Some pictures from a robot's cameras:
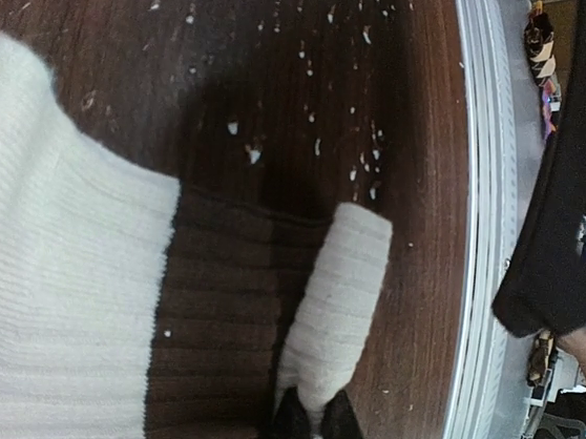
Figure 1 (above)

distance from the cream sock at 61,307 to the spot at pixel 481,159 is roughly 24 cm
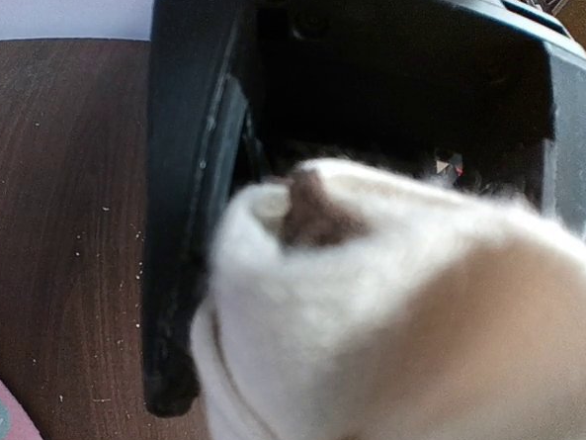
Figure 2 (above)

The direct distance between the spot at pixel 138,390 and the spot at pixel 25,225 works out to 24 cm.
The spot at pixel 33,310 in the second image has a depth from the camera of 27 cm.
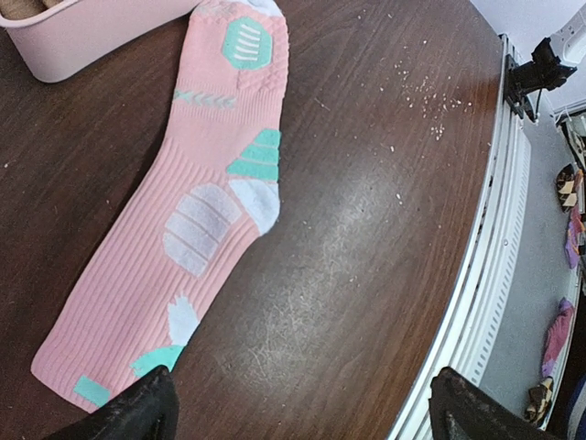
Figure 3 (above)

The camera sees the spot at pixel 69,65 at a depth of 16 cm.
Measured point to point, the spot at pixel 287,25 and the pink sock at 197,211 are 21 cm apart.
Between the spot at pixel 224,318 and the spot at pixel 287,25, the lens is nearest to the spot at pixel 224,318.
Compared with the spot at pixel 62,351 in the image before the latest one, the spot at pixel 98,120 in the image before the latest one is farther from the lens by 15 cm.
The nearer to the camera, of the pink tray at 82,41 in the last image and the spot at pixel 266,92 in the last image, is the pink tray at 82,41 in the last image.
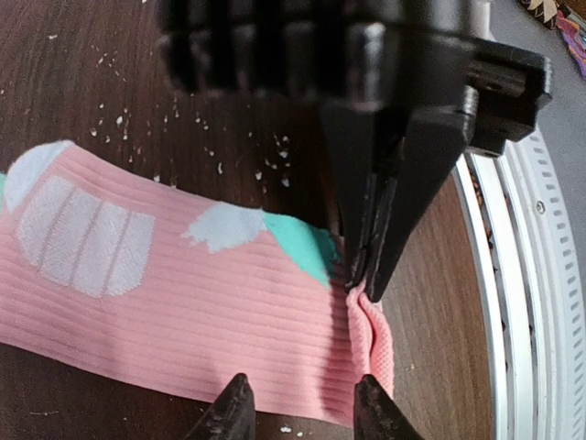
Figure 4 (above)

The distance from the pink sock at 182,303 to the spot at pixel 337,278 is 7 cm.
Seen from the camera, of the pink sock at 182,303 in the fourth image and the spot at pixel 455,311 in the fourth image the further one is the spot at pixel 455,311 in the fourth image.
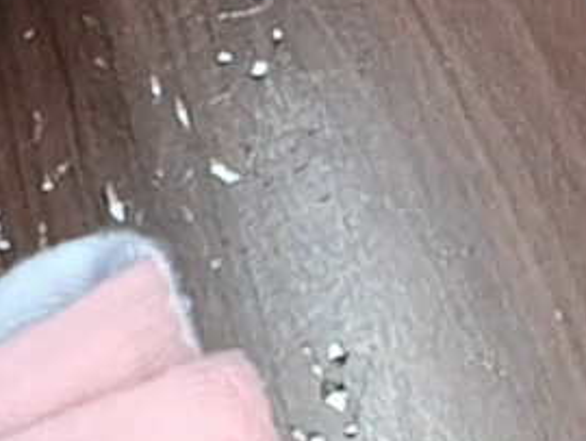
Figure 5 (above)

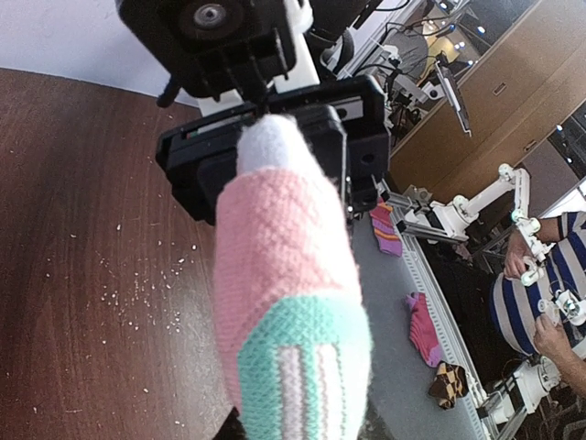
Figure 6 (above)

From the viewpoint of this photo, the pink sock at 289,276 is 6 cm away.
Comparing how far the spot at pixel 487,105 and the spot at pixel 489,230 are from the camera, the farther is the spot at pixel 489,230.
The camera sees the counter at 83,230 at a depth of 35 cm.
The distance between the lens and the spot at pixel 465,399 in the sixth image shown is 55 cm.
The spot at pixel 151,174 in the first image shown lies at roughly 7 cm from the camera.
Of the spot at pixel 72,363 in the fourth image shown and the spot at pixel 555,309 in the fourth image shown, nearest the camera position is the spot at pixel 72,363 in the fourth image shown.
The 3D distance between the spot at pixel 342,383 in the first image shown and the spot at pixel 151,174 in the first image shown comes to 7 cm.
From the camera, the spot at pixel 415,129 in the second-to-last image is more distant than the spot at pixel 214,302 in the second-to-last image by 2 cm.
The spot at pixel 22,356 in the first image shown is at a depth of 5 cm.
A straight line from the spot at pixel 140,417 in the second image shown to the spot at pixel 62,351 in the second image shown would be 11 cm long.
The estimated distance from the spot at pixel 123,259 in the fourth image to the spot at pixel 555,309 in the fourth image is 28 cm.
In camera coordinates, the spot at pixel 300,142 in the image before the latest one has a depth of 14 cm.
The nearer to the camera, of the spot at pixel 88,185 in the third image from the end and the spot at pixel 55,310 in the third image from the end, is the spot at pixel 55,310 in the third image from the end.
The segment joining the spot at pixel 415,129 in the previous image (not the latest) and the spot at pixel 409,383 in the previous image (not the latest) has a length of 5 cm.
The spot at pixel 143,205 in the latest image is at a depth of 43 cm.
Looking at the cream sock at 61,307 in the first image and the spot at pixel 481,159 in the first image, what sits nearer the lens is the cream sock at 61,307 in the first image.
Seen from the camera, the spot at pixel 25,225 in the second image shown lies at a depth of 31 cm.
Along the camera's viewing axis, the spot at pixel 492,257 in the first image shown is 23 cm out.
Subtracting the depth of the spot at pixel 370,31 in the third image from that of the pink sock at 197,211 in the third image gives -12 cm.
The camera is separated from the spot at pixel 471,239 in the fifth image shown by 15 cm.
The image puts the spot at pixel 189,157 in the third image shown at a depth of 20 cm.
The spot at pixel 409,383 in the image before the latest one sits 13 cm from the camera.
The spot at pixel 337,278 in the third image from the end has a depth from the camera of 13 cm.
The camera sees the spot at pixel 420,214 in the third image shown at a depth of 31 cm.
